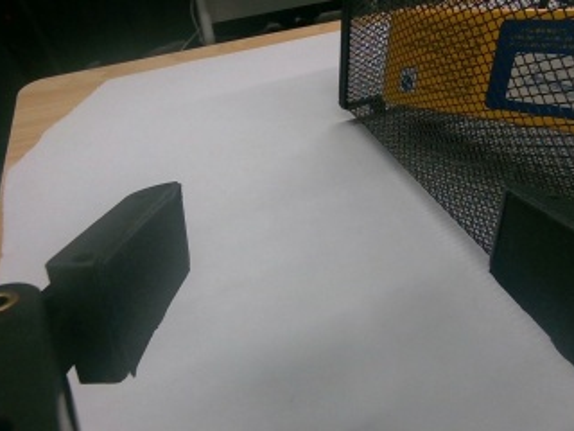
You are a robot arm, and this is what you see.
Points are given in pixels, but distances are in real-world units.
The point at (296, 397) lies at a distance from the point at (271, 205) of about 0.109 meters.
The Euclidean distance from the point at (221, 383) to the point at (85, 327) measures 0.098 meters.
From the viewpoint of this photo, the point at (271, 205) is 0.227 meters away.
